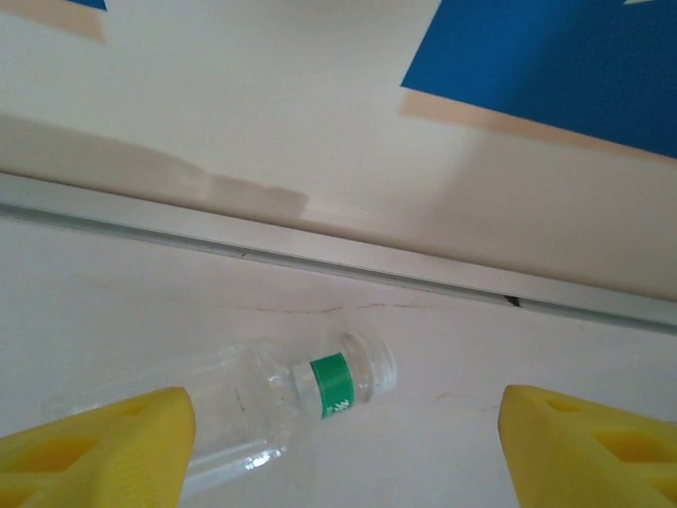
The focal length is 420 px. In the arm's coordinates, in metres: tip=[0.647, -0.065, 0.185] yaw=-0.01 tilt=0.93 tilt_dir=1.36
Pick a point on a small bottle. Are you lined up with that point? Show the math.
Small bottle: at (255, 397)
Spot straight below the gripper: (272, 436)
Gap right in the image ≈ -0.011 m
Gap up in the image ≈ 0.021 m
Image right, in the arm's axes = (cos(yaw), sin(yaw)) = (cos(-0.01), sin(-0.01)) = (1.000, -0.010)
Image up, in the arm's axes = (-sin(yaw), cos(yaw)) = (0.010, 1.000)
Move = gap right × image right + gap up × image up = -0.011 × (1.000, -0.010) + 0.021 × (0.010, 1.000) = (-0.011, 0.021) m
Target = tip + move = (0.647, -0.065) + (-0.011, 0.021) = (0.636, -0.044) m
Distance to move = √((-0.011)² + 0.021²) = 0.024 m
Lined up (within 0.02 m)? 0.024 ≥ 0.02, so no
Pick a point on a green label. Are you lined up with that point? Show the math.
Green label: at (330, 369)
Spot straight below the gripper: (272, 436)
Gap right in the image ≈ 0.024 m
Gap up in the image ≈ 0.030 m
Image right, in the arm's axes = (cos(yaw), sin(yaw)) = (cos(-0.01), sin(-0.01)) = (1.000, -0.010)
Image up, in the arm's axes = (-sin(yaw), cos(yaw)) = (0.010, 1.000)
Move = gap right × image right + gap up × image up = 0.024 × (1.000, -0.010) + 0.030 × (0.010, 1.000) = (0.024, 0.030) m
Target = tip + move = (0.647, -0.065) + (0.024, 0.030) = (0.671, -0.035) m
Distance to move = √(0.024² + 0.030²) = 0.038 m
Lined up (within 0.02 m)? 0.038 ≥ 0.02, so no
